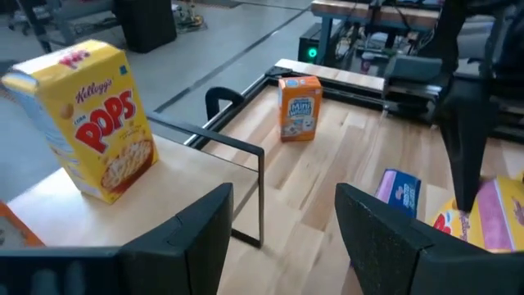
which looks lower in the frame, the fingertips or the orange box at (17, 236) the orange box at (17, 236)
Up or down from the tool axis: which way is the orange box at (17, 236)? down
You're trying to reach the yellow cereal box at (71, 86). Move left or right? left
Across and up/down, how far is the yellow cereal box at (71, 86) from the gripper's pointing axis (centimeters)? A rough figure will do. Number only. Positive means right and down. -15, -3
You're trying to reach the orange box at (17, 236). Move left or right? left
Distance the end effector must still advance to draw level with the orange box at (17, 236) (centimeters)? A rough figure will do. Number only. 6
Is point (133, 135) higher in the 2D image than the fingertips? yes
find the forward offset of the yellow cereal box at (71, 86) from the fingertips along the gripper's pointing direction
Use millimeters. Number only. 93
